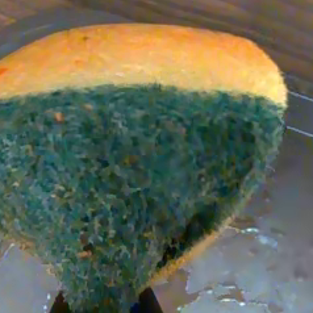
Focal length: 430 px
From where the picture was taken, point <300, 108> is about 16 cm away.
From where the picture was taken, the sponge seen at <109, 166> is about 7 cm away.
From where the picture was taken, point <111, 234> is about 7 cm away.
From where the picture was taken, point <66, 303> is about 8 cm away.
